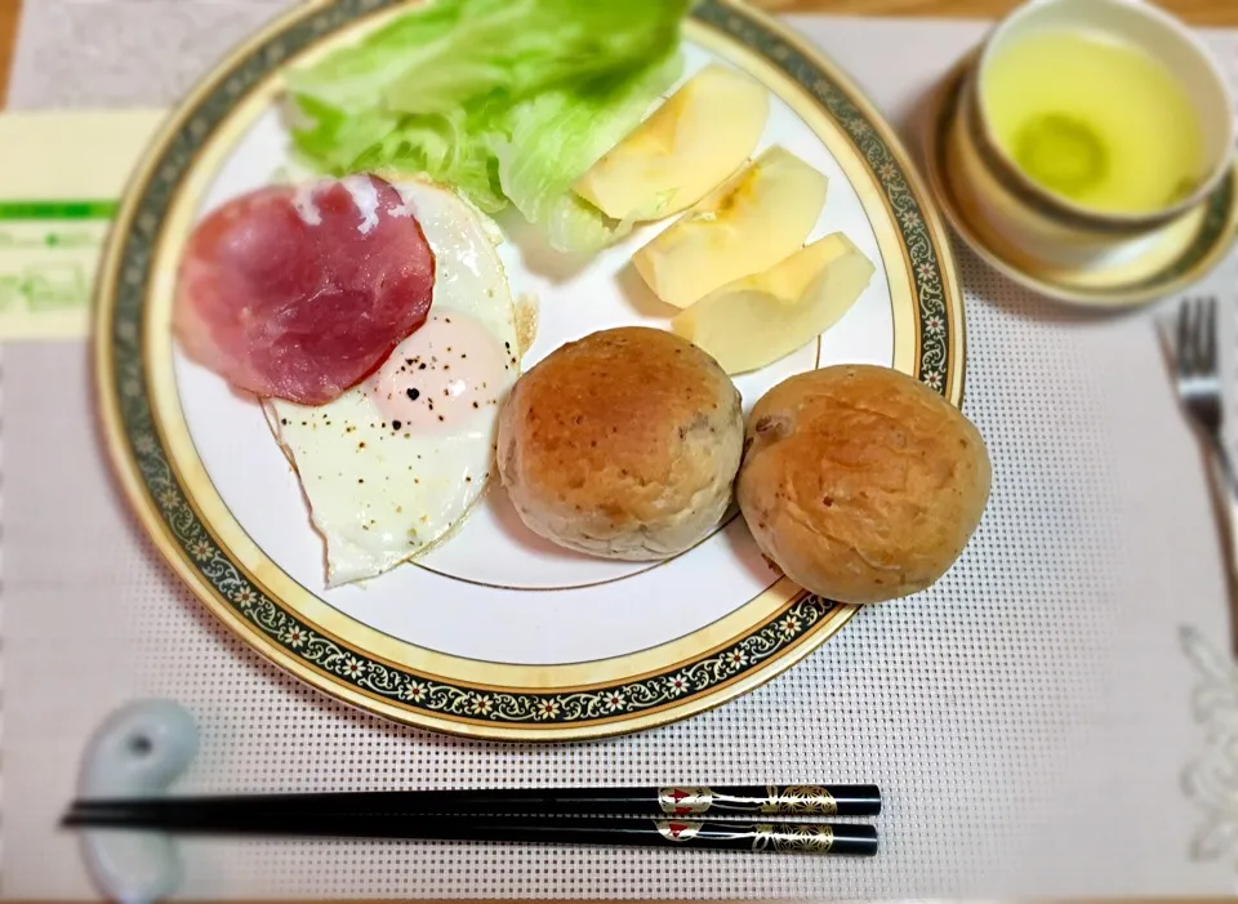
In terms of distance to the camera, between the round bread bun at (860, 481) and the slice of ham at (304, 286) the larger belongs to the slice of ham.
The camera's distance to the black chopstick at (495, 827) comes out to 30.3 centimeters.
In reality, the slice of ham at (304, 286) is 6.6 centimeters wide.
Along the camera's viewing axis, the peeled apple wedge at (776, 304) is 32.1 centimeters out.
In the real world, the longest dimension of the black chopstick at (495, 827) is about 22.6 centimeters.
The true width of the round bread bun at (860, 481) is 6.5 centimeters.
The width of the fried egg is 6.9 centimeters.
